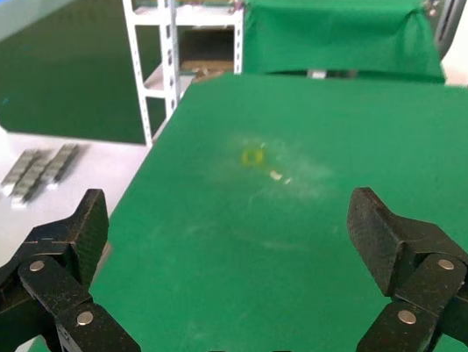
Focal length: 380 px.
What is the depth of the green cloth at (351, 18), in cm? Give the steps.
True span ≈ 56.7 cm
Endpoints: (246, 13), (427, 22)
Apparent span = √((427 - 246)² + (22 - 13)²) = 181 px
Distance from the camera = focal length × true span / apparent span = 380 × 56.7 / 181 = 119.0 cm
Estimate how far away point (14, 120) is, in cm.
223.8
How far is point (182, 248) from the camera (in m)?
0.438
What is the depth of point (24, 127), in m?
2.177
